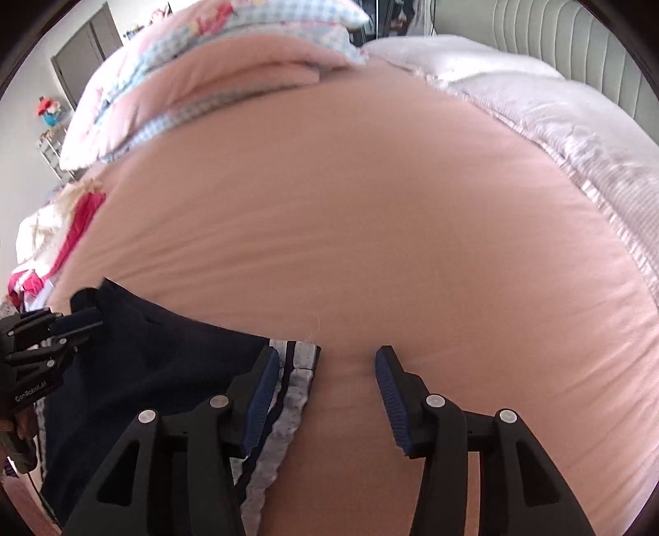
The estimated depth of the point at (423, 320) from the camera is 13.0 centimetres.
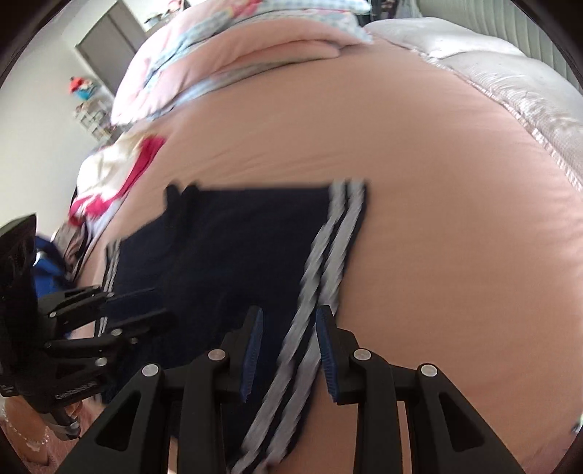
The estimated depth of the point at (146, 133) from the camera is 47.9 centimetres.
